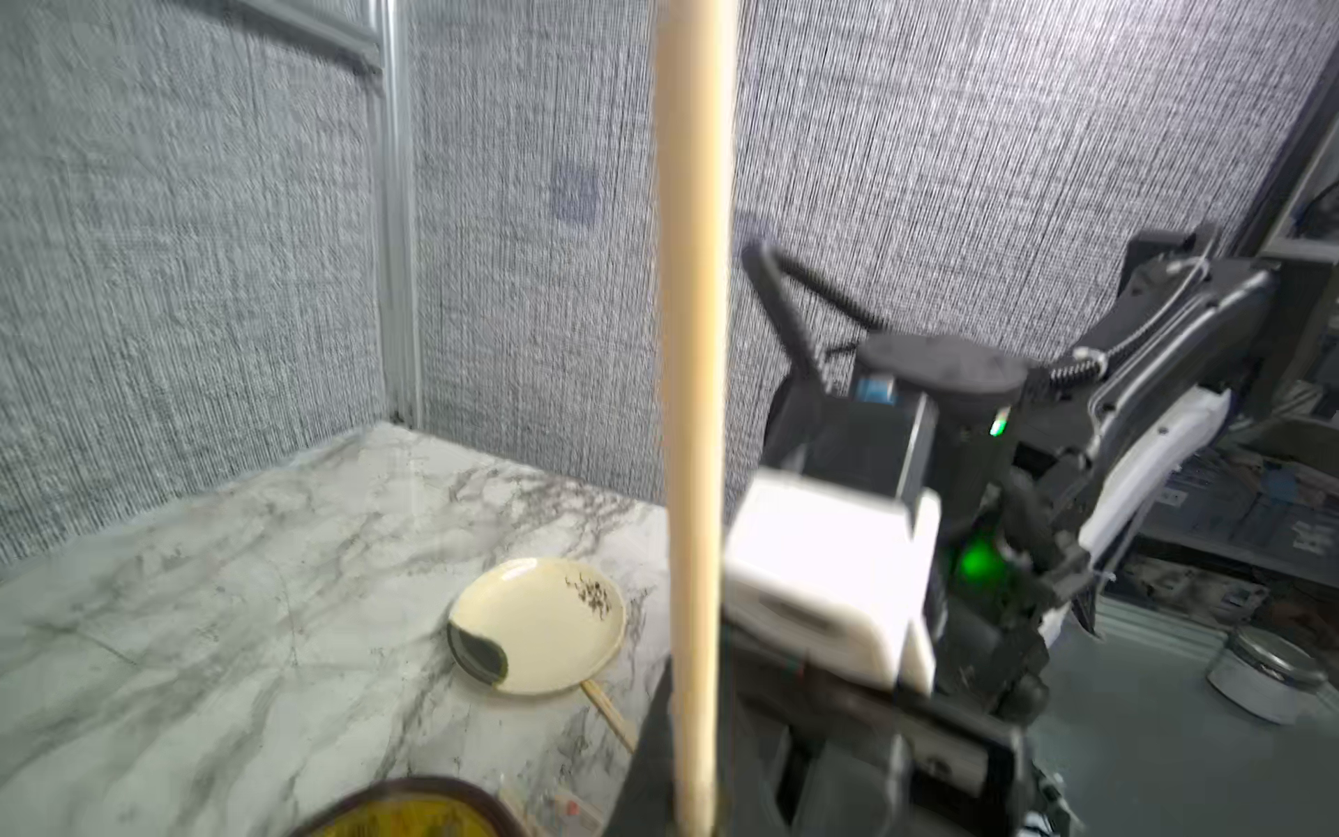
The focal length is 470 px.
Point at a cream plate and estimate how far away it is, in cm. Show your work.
Location: (537, 620)
Edges: (448, 624), (624, 628)
Size in pixels = sqrt((624 - 448)^2 + (628 - 624)^2) = 176 px
Actual size ≈ 14.3 cm
Depth = focal length * actual size / size in pixels = 470 * 14.3 / 176 = 38.2 cm
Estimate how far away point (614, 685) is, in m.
0.372
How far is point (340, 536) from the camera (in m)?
0.458
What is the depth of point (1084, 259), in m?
0.504
